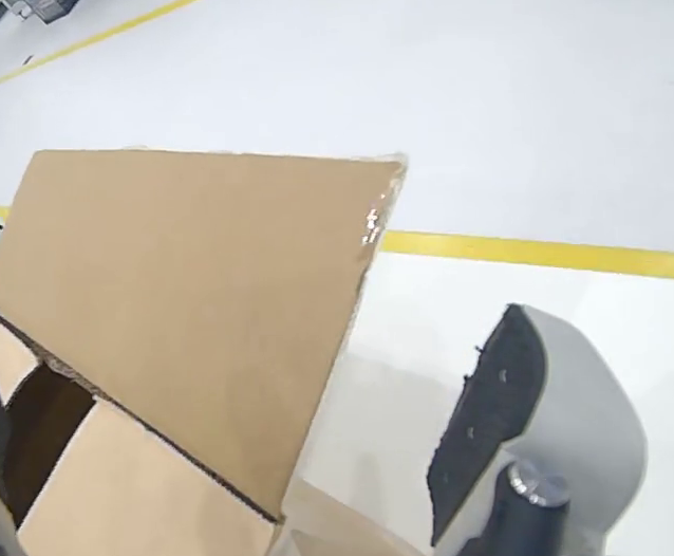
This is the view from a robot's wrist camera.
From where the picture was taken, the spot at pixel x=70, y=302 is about 0.243 m away.
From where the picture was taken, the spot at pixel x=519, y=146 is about 1.184 m away.
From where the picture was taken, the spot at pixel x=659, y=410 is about 0.259 m away.
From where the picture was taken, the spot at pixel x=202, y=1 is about 2.401 m away.
